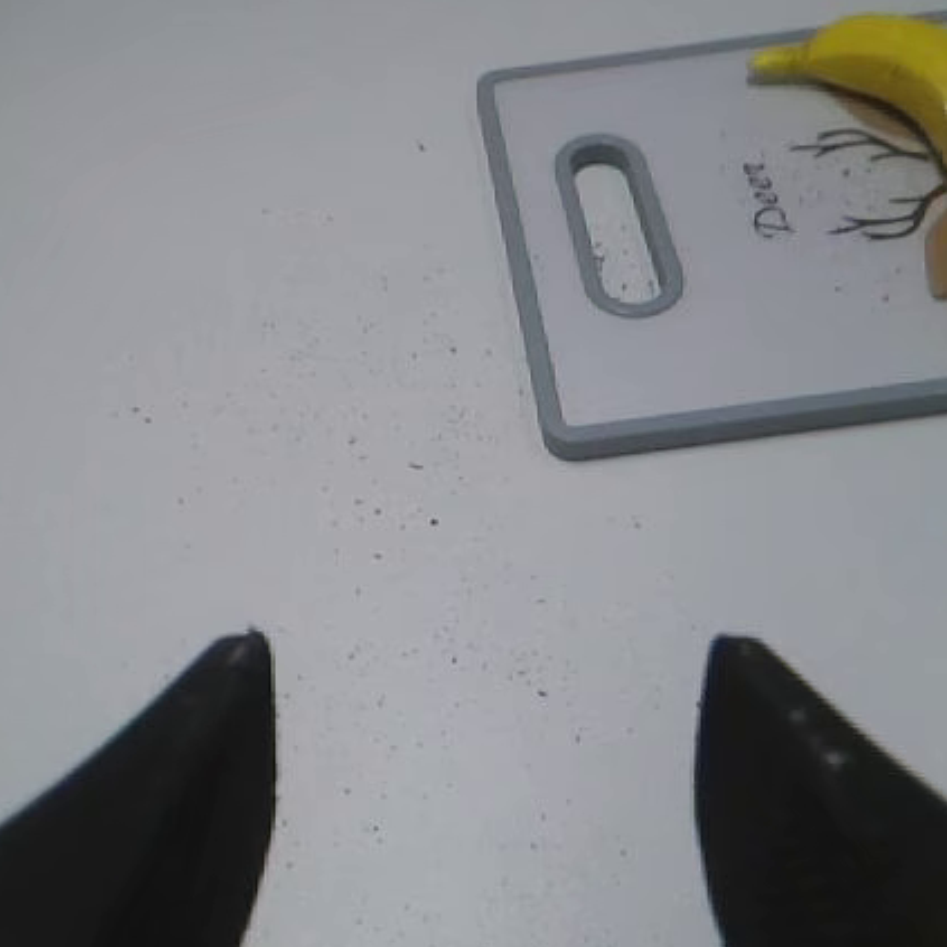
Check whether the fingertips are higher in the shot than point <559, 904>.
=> Yes.
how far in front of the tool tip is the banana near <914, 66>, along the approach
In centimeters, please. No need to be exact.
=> I'd say 39 cm.
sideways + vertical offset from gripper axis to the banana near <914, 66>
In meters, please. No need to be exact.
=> The gripper should go 0.18 m right and 0.05 m up.
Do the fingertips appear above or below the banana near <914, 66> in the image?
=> In the image, the fingertips are below the banana near <914, 66>.
